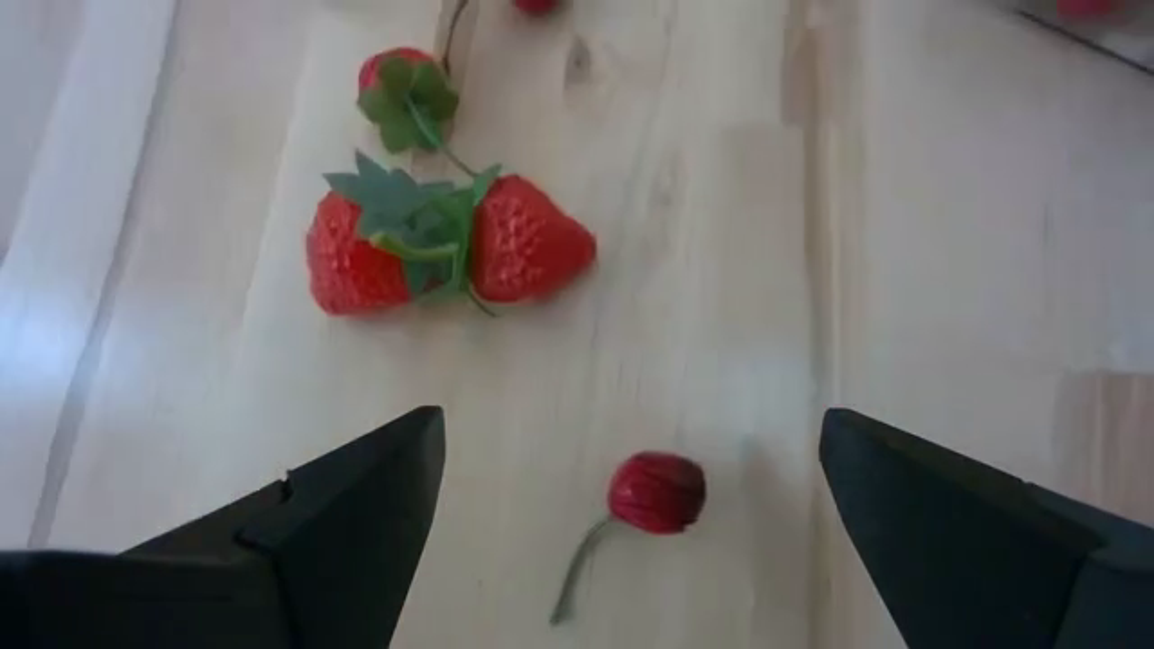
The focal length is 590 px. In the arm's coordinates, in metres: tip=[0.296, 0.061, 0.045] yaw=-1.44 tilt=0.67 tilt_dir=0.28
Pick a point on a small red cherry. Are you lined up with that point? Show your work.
Small red cherry: at (657, 491)
Spot straight below the gripper: (641, 450)
Offset right in the image ≈ 0.004 m
Offset up in the image ≈ -0.010 m
Image right, in the arm's axes = (cos(yaw), sin(yaw)) = (cos(-1.44), sin(-1.44)) = (0.130, -0.991)
Image up, in the arm's axes = (-sin(yaw), cos(yaw)) = (0.991, 0.130)
Move = offset right * image right + offset up * image up = 0.004 * (0.130, -0.991) + (-0.010) * (0.991, 0.130) = (-0.009, -0.005) m
Target = tip + move = (0.296, 0.061) + (-0.009, -0.005) = (0.287, 0.056) m
Distance to move = sqrt((-0.009)^2 + (-0.005)^2) = 0.010 m
Lined up (within 0.02 m)? 0.010 < 0.02, so yes
